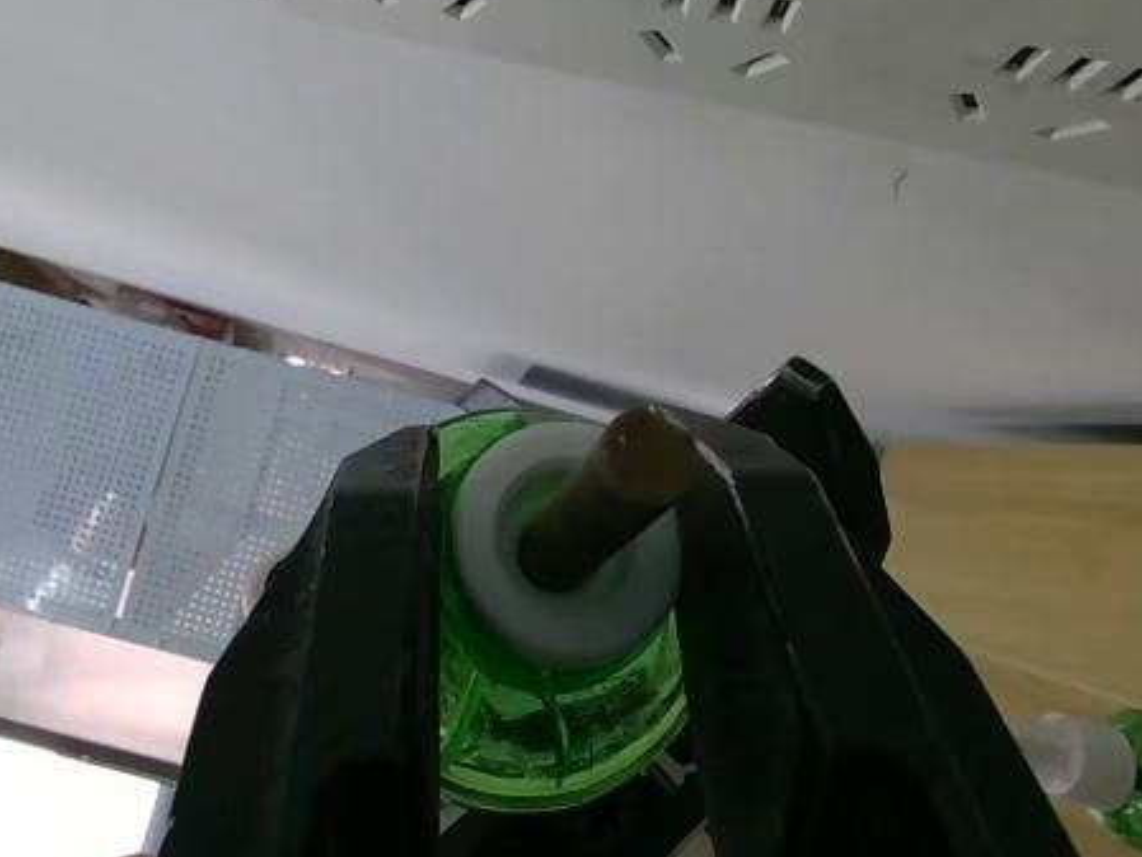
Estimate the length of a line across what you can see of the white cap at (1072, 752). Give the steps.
Physical span ≈ 2.6 cm
Edge pixels: (1064, 795), (1080, 718)
Apparent span = √((1080 − 1064)² + (795 − 718)²) = 79 px
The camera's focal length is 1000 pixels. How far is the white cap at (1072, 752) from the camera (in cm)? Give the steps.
Distance = focal length × physical span / apparent span = 1000 × 2.6 / 79 = 32.9 cm
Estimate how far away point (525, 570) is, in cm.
8.6
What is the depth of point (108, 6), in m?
0.235
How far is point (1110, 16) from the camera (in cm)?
10.6
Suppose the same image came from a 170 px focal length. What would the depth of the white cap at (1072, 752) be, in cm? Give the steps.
Distance = focal length × physical span / apparent span = 170 × 2.6 / 79 = 5.6 cm
